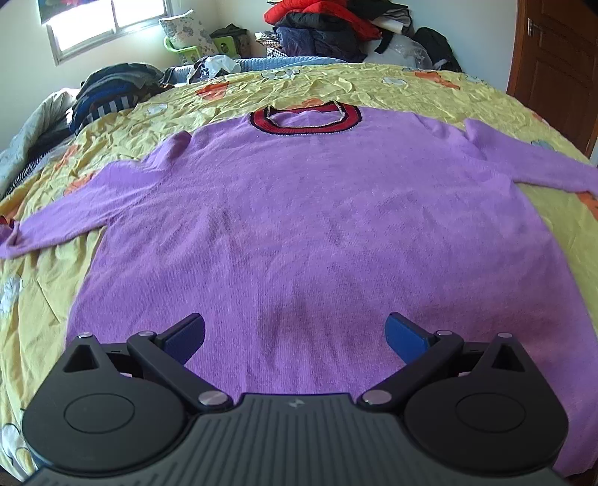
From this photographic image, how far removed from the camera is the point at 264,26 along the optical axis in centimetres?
196.0

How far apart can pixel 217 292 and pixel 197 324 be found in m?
0.078

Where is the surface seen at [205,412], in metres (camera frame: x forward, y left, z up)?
(0.055, 0.021, -0.038)

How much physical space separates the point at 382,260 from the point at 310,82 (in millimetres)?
528

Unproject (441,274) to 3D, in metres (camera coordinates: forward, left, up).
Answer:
(0.192, -0.110, -0.020)

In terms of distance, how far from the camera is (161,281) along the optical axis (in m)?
0.210

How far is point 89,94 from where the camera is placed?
564 mm

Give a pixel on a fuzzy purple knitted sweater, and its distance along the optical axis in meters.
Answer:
(317, 231), 0.233 meters

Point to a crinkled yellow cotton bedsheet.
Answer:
(44, 268)

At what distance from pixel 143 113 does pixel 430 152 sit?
0.639 m

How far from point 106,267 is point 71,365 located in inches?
7.62

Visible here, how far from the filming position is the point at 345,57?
4.312 feet

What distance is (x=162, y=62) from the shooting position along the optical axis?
182.3cm

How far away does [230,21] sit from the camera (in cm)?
203.6

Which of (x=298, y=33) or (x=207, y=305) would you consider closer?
(x=207, y=305)

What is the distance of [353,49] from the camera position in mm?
1287

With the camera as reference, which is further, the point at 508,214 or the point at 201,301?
the point at 508,214

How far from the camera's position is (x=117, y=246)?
0.241m

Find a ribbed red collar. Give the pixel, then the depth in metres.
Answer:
[305,120], 0.387 metres
